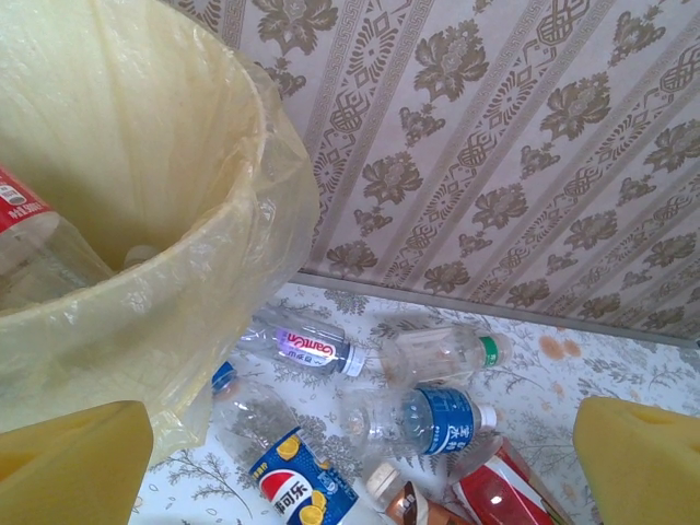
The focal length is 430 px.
The z-distance from the camera to point column 650, row 162 is 470 mm.
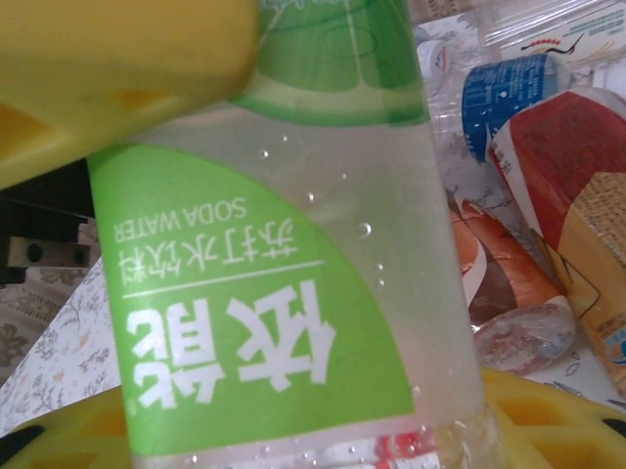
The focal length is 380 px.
The z-distance from the camera to point column 459, row 227 is 194 mm.
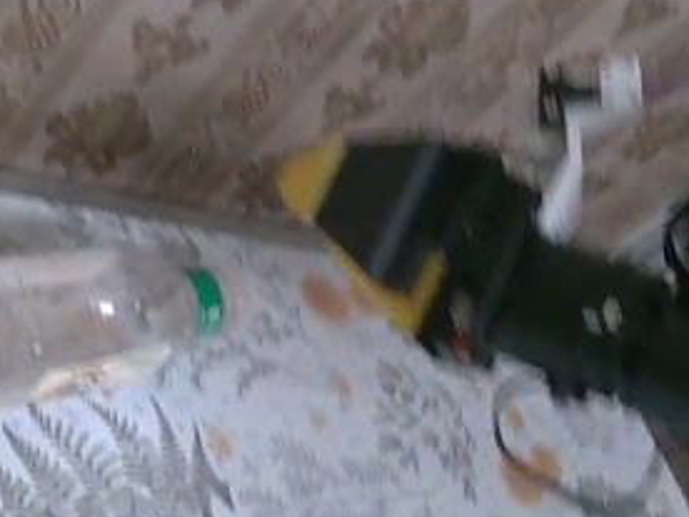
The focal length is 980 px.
The z-distance from the camera to point column 308, row 365 is 593 mm.
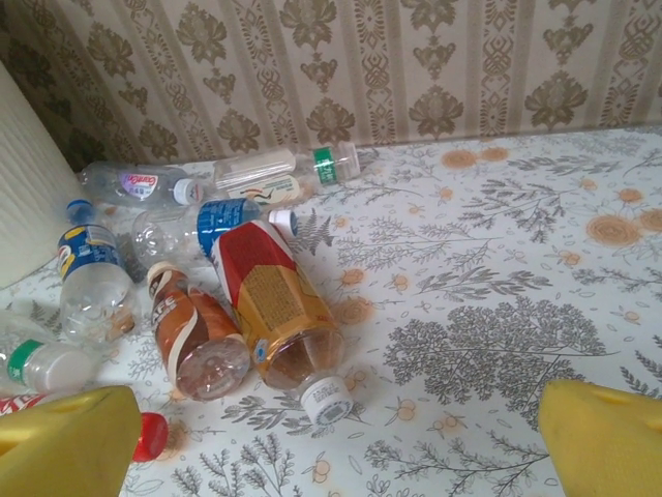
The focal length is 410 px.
The z-distance from the camera to point column 153, row 283 is 373 mm.
